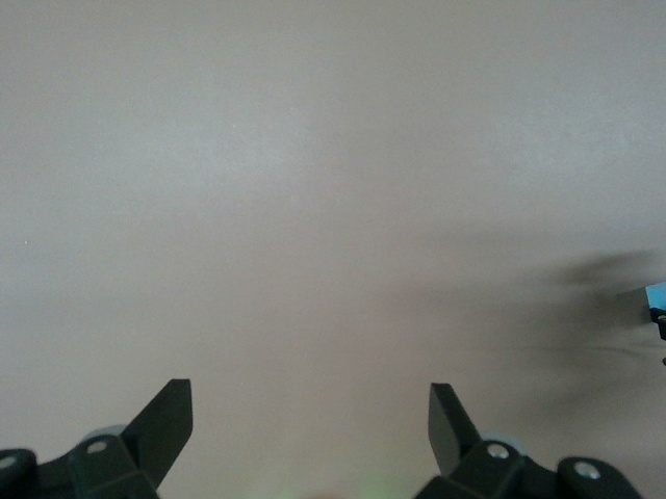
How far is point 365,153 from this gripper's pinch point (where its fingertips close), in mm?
470

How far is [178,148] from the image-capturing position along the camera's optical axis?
59.4 cm

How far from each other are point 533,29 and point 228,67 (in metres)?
0.426

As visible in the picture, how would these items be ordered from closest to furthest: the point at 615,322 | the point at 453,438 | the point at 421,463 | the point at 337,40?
the point at 453,438, the point at 337,40, the point at 615,322, the point at 421,463

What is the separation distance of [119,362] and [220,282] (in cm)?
22.2

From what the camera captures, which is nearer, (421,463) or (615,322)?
(615,322)

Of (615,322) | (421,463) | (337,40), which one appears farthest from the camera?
(421,463)

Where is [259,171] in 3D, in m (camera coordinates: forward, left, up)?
(0.594, 0.113, 0.122)

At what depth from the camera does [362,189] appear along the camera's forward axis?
59.1 cm

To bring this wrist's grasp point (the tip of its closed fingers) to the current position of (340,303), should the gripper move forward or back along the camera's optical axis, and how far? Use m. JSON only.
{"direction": "forward", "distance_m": 0.456}

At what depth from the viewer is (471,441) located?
0.115 metres

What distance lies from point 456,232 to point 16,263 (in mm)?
688

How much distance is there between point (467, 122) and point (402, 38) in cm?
14.7

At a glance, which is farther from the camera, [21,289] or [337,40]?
[21,289]

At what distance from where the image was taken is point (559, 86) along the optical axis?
0.556 metres

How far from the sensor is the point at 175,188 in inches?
23.79

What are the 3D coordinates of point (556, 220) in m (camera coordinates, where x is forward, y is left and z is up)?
(0.585, -0.321, 0.048)

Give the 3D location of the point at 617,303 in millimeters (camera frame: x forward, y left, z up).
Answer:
(599, -422, -74)

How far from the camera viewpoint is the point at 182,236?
2.019ft

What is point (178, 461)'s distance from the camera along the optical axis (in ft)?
2.222

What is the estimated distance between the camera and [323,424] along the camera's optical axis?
2.144 feet

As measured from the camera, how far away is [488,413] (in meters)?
0.636

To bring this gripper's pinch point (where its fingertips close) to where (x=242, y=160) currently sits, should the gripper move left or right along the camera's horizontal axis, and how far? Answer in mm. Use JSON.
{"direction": "left", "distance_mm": 127}

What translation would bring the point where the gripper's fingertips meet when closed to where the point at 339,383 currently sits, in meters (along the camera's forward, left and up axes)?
(0.476, -0.016, -0.143)

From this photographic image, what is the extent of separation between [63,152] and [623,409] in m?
0.947

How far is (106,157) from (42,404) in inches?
17.02

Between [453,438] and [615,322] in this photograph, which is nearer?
[453,438]
